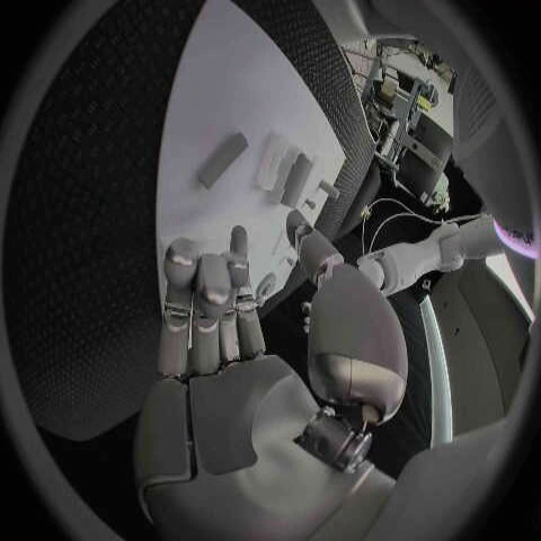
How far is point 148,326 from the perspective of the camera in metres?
0.16

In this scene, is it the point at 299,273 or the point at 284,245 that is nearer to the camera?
the point at 284,245

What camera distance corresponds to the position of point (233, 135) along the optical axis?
117mm

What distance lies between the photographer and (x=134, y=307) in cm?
13.3

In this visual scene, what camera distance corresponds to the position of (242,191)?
0.540ft

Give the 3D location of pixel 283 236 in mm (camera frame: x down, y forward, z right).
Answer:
(-53, 297, 34)

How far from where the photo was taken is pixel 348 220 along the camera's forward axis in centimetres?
125.8

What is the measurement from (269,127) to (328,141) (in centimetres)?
15.0

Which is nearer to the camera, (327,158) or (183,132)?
(183,132)

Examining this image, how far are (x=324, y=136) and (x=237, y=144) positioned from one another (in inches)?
7.08

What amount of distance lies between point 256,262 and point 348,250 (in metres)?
1.70

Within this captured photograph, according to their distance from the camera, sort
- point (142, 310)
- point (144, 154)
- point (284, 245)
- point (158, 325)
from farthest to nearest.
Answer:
point (284, 245), point (158, 325), point (142, 310), point (144, 154)

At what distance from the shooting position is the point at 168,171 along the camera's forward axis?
0.10 meters

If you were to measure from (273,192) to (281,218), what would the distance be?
0.200 feet

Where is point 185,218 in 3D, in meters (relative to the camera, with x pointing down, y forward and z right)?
(-0.040, 0.131, -0.078)

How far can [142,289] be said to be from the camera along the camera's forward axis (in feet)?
0.43

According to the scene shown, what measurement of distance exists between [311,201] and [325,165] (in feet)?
0.22

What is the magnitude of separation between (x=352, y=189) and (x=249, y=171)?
54.0 centimetres

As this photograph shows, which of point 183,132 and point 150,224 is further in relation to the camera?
point 150,224

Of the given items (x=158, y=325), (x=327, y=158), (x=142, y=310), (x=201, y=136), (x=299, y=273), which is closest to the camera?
(x=201, y=136)

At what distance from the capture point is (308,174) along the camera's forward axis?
0.589 ft

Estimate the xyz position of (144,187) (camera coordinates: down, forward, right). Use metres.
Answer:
(-0.052, 0.090, -0.096)

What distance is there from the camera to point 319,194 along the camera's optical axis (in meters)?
0.31
